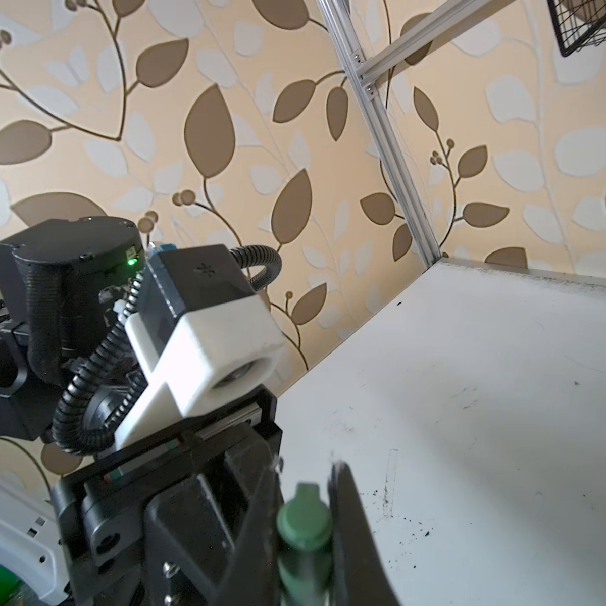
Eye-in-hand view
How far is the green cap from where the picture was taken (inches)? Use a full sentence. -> The green cap has a depth from the camera of 2.8 in.
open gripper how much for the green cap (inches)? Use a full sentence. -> The true width of the green cap is 0.5 in.
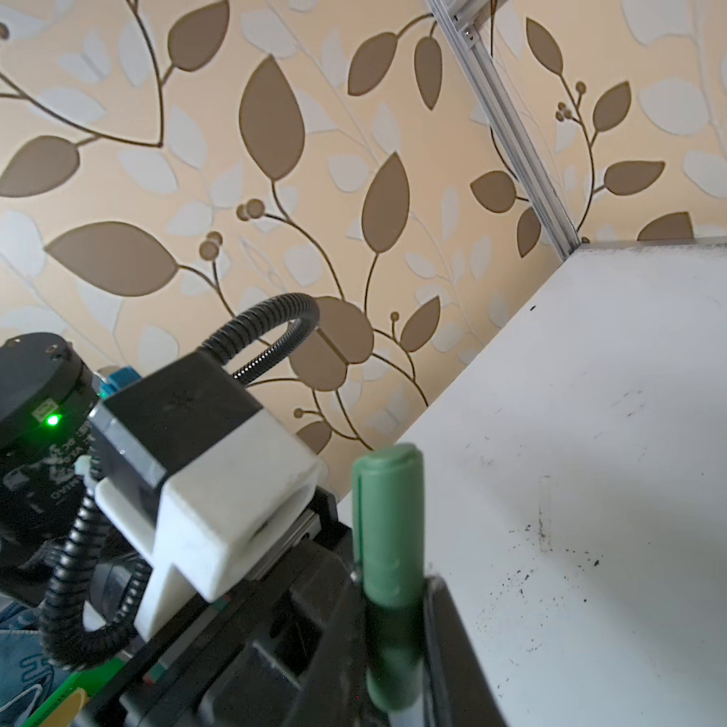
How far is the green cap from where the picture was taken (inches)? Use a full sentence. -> The green cap has a depth from the camera of 3.2 in.
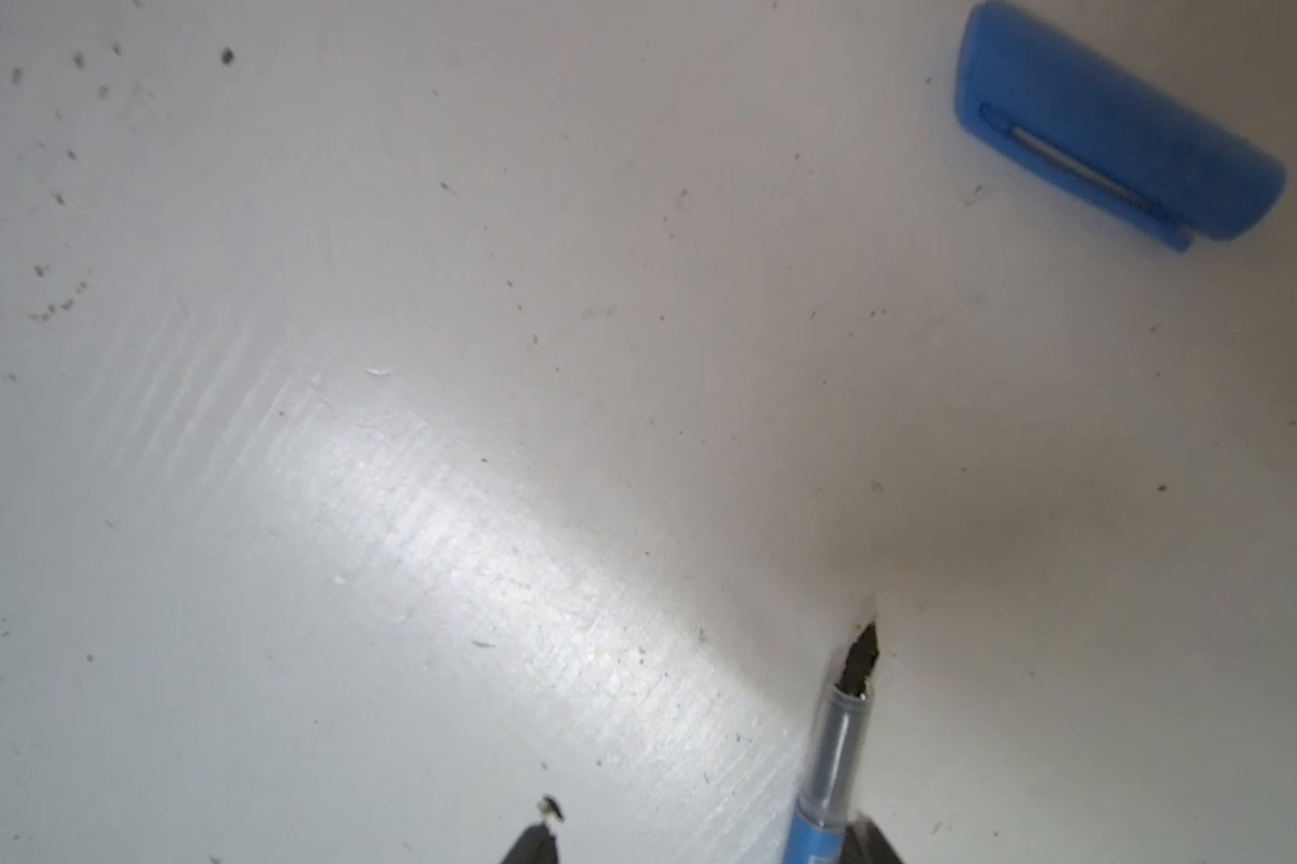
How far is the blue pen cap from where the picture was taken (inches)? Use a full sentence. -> The blue pen cap has a depth from the camera of 4.1 in.
